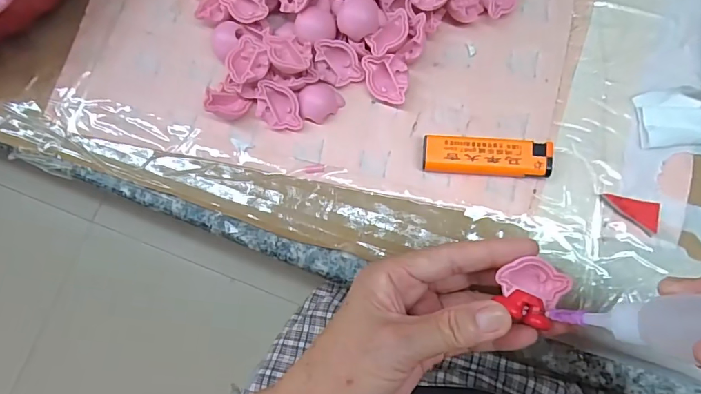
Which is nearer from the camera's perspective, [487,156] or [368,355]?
[368,355]

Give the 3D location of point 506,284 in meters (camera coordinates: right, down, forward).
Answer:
(0.078, 0.044, 0.221)

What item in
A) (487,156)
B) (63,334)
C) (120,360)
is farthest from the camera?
(120,360)

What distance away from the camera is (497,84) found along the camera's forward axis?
0.301 meters

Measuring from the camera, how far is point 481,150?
0.281 meters

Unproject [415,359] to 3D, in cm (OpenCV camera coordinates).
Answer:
(3.1, 7.7, 20.8)

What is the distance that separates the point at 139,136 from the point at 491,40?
10.21 inches

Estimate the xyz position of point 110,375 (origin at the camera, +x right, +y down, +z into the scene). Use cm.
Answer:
(-72.6, 54.2, 132.8)

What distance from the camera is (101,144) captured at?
12.41 inches

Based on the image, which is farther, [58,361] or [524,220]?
[58,361]

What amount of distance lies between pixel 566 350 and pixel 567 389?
4.39 inches

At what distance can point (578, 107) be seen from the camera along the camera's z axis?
29.2cm

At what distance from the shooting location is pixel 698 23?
29.7cm

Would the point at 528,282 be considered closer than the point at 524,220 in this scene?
Yes

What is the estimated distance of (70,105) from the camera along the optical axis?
32.5 cm

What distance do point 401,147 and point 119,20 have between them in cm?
23.9

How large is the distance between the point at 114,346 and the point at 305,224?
1305mm

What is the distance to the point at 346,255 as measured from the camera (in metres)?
0.294

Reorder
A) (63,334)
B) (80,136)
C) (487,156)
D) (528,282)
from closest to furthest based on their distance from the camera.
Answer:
(528,282)
(487,156)
(80,136)
(63,334)

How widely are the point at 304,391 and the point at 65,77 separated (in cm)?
29.3

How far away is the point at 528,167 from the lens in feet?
0.907

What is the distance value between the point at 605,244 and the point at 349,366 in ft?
0.598

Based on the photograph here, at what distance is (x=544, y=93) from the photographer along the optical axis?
297 millimetres
